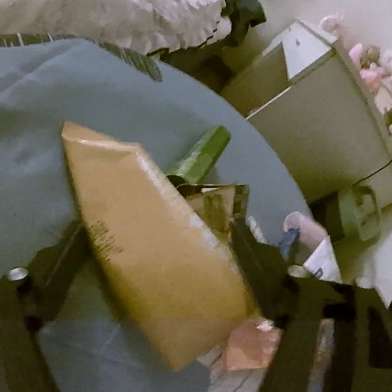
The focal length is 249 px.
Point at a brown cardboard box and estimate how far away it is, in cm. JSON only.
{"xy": [152, 247], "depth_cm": 10.3}
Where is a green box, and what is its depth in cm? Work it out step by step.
Pixel: (200, 150)
Opposite edges: (191, 148), (212, 168)
Size in pixels = √((212 - 191)² + (168 - 148)²) = 29 px
Real size ≈ 2.0 cm
Distance from the camera = focal length · real size / size in pixels = 249 · 2.0 / 29 = 17.2 cm
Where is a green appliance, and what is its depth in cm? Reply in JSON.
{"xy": [357, 214], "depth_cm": 50.6}
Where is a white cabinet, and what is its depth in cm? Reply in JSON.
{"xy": [318, 130], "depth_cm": 59.2}
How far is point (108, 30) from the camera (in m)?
0.349
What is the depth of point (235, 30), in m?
1.248
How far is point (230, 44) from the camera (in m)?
1.356
